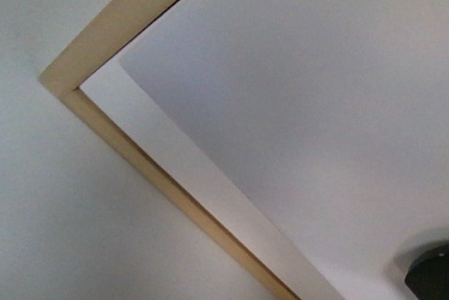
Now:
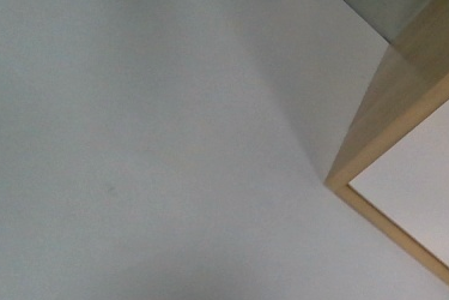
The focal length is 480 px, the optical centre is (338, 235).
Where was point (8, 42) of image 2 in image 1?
out of view
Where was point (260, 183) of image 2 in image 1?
out of view
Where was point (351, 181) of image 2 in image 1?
[82, 84]
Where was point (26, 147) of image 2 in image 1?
out of view
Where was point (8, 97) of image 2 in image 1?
out of view
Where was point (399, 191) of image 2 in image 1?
[159, 120]
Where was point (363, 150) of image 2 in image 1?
[88, 24]
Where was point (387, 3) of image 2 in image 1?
out of view
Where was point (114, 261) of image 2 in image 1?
out of view
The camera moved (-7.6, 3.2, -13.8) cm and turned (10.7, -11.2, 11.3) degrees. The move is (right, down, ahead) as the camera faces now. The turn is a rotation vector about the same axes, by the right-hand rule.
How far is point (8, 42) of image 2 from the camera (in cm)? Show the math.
Match in image 1: out of view, so can't triangulate
Estimated depth ≈ 25.3 cm
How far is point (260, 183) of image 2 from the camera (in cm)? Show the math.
Match in image 1: out of view, so can't triangulate
Estimated depth ≈ 31.5 cm
